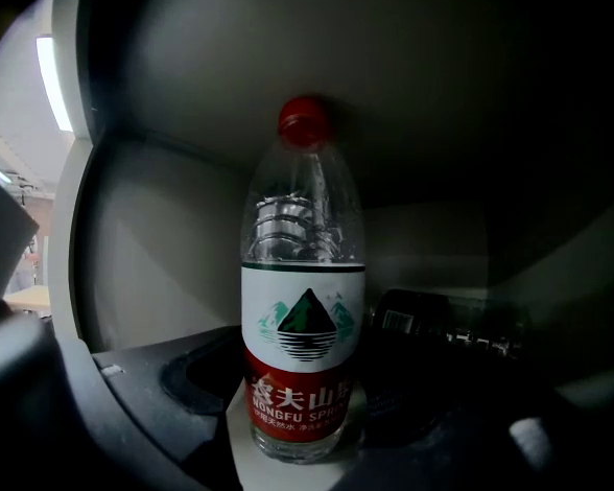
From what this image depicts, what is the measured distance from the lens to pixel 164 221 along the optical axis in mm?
111

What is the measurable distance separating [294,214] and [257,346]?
0.201 feet

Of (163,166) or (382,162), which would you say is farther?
(382,162)

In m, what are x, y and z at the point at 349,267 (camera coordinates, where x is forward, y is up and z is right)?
(0.065, -0.009, 0.018)

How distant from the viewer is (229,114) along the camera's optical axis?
0.297 ft

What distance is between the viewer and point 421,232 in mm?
232

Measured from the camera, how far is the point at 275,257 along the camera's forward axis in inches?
2.50

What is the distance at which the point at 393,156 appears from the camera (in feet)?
0.446

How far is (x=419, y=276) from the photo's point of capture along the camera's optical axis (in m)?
0.228

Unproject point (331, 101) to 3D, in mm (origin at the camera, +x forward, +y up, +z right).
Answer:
(84, 96, 18)

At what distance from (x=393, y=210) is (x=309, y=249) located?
0.257 meters

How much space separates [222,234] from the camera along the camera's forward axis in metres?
0.159

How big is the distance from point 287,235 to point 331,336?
0.153 feet

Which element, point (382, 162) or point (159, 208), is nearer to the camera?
point (159, 208)

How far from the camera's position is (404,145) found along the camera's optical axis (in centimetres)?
11.8

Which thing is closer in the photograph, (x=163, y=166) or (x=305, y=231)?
(x=305, y=231)

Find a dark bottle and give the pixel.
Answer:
(447, 328)
